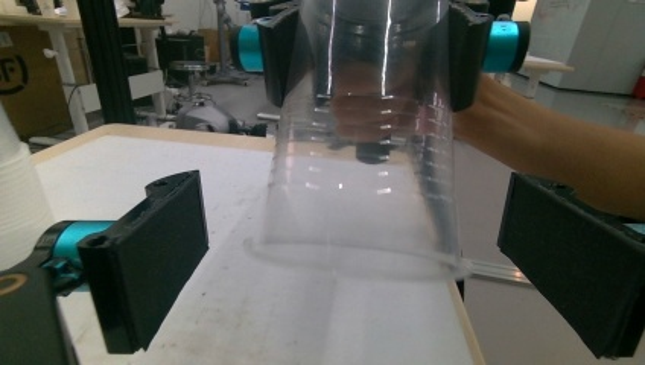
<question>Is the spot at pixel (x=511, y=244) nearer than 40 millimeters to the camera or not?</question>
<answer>no</answer>
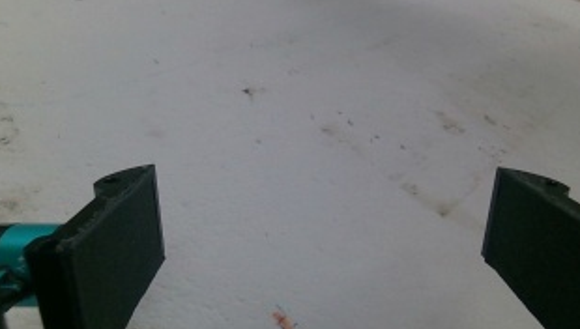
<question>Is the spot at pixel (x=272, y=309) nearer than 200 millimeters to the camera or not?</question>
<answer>yes</answer>
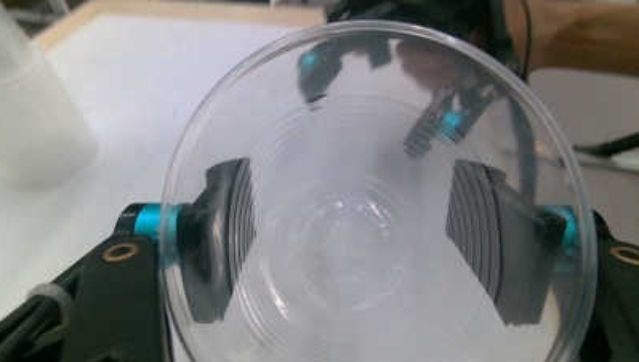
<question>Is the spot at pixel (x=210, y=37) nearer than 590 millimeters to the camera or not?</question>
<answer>yes</answer>
